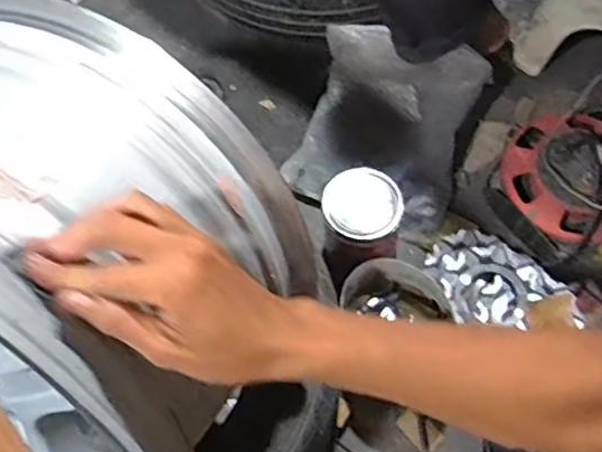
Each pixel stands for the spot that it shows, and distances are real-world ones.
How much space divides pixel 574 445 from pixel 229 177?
30.7cm

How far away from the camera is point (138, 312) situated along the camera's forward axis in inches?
15.19

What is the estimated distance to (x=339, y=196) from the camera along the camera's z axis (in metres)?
0.830

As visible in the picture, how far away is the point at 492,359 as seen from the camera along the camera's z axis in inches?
16.34

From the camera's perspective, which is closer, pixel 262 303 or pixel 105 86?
pixel 262 303

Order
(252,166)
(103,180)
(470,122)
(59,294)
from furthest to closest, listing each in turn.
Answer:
(470,122) → (252,166) → (103,180) → (59,294)

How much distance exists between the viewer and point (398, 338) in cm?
41.2

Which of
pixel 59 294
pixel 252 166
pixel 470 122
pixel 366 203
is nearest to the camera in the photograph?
pixel 59 294

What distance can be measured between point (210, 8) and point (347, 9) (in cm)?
23.9

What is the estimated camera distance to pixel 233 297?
15.48 inches

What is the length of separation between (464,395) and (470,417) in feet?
0.052

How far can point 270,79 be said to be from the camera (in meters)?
1.086

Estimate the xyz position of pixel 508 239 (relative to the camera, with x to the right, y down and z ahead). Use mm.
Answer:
(301, 20, 936)

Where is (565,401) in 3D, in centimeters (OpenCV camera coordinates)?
(16.6, 11.0, 40.5)

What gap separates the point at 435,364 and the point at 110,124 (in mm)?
280

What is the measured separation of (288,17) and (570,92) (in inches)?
18.31

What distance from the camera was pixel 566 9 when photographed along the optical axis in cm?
93.8

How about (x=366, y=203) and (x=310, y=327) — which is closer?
(x=310, y=327)

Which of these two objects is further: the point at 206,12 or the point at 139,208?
the point at 206,12

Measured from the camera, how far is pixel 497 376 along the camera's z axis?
0.410 m

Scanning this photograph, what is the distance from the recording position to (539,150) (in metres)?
0.897

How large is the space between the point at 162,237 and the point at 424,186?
2.019 feet

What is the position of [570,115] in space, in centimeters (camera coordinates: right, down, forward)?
(39.7, -16.2, 94.4)
